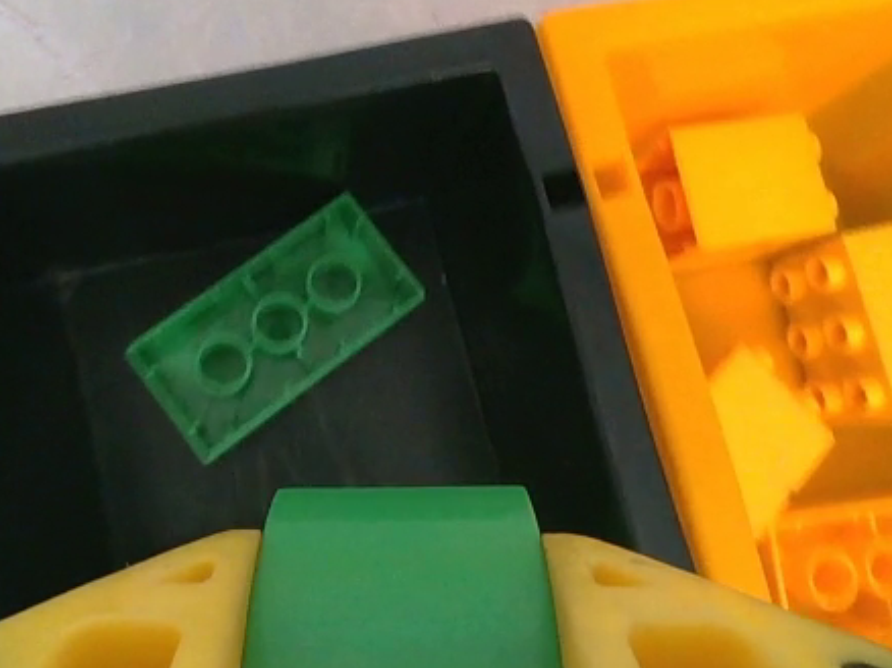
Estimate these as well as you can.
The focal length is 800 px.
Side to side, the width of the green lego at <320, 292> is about 3.2 centimetres.
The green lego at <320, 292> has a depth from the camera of 19.3 centimetres.
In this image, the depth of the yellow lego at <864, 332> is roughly 19.9 centimetres.
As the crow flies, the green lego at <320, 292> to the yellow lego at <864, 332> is 13.6 centimetres.
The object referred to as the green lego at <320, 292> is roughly 6.3 centimetres long.
